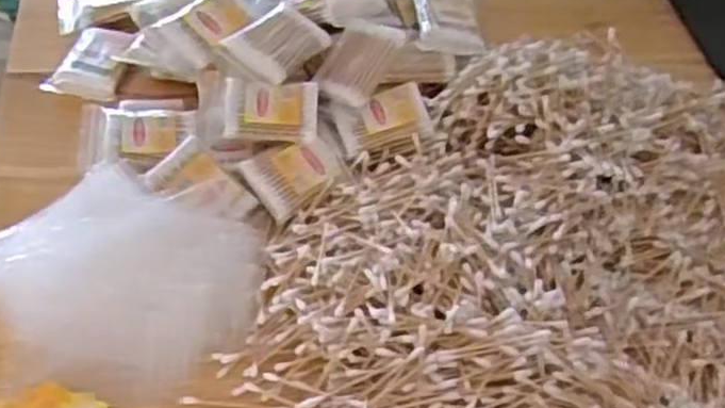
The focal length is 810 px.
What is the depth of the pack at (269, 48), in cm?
67.8
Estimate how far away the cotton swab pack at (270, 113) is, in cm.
65.5
